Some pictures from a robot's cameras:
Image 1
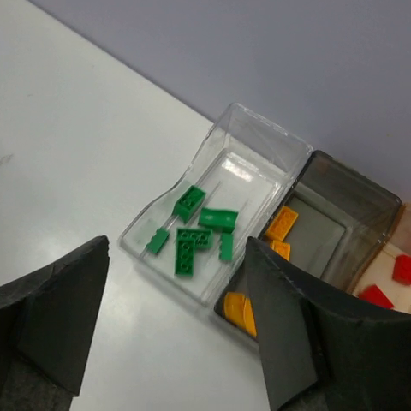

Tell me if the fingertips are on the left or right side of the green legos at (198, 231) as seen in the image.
Left
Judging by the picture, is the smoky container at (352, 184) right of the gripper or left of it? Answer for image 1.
Right
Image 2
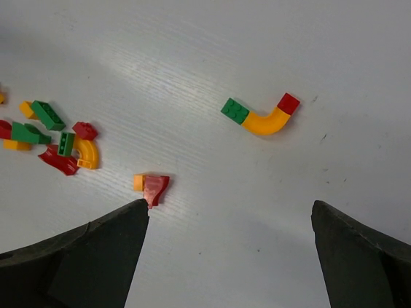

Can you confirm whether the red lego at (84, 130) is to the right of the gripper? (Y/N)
N
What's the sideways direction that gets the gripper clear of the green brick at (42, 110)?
Right
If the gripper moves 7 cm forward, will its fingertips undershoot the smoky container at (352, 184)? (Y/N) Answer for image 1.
Y
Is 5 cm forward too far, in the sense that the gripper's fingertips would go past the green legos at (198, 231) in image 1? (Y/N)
N
